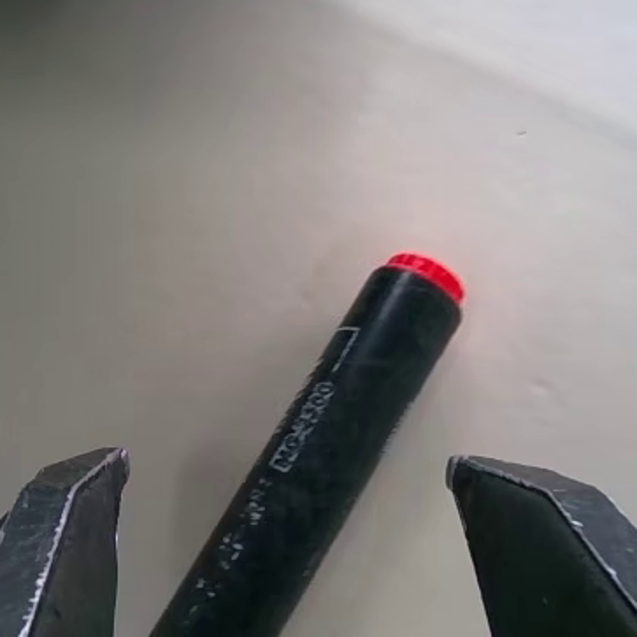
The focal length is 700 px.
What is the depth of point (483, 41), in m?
0.159
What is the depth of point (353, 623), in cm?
12.5
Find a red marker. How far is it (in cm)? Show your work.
Pixel: (299, 488)
Edge pixels: (239, 489), (330, 545)
Size in pixels = √((330 − 239)² + (545 − 489)²) = 107 px
Physical size ≈ 1.8 cm
Distance = focal length × physical size ÷ size in pixels = 700 × 1.8 ÷ 107 = 11.8 cm
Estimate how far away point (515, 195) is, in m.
0.149
